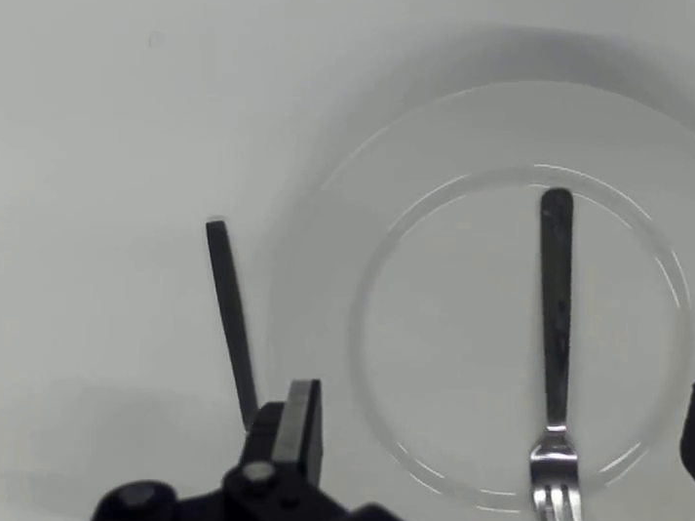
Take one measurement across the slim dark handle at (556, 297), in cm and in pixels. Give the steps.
Physical size ≈ 12.2 cm
Edges: (556, 188), (556, 426)
Size in pixels = 426 - 188 = 238 px
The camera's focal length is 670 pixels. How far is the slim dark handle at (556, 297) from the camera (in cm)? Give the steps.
Depth = focal length · physical size / size in pixels = 670 · 12.2 / 238 = 34.3 cm
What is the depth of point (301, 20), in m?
0.335
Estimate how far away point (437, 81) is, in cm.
33.9
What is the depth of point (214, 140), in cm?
34.3
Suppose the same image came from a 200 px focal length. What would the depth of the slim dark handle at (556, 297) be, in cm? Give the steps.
Depth = focal length · physical size / size in pixels = 200 · 12.2 / 238 = 10.3 cm
